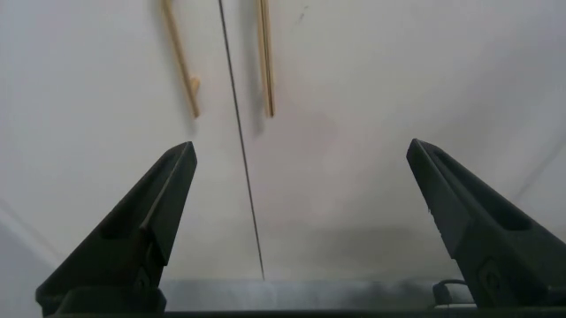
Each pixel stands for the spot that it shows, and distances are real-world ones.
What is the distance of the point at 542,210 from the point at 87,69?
66.0cm

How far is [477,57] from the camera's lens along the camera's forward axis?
0.890 ft

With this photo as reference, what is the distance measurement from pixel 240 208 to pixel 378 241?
0.856 ft

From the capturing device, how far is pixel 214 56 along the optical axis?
0.265m

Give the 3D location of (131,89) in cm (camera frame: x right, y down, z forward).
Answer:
(-15.0, -7.3, 28.5)

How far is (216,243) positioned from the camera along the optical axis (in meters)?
0.499

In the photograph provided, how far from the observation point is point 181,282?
0.614 meters

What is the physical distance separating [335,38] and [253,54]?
0.076 meters

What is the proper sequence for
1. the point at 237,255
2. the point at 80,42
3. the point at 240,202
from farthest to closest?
the point at 237,255 > the point at 240,202 > the point at 80,42

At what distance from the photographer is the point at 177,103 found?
29.8cm

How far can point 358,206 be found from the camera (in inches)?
17.15

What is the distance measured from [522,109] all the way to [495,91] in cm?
5.1

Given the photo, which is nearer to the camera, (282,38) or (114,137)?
(282,38)

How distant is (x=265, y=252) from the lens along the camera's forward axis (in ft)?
1.734

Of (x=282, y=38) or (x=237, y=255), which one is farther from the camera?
(x=237, y=255)

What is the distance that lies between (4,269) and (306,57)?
24.30 inches

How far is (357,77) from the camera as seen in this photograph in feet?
0.929

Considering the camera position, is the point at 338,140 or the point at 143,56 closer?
the point at 143,56

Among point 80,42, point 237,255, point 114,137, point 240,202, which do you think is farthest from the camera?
point 237,255

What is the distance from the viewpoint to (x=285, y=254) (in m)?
0.540

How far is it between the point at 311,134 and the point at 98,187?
296 mm

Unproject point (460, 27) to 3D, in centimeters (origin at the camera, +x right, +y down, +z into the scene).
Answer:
(15.9, -12.0, 25.1)

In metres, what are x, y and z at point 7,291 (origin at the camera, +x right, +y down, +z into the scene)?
(-0.476, 0.225, 0.491)
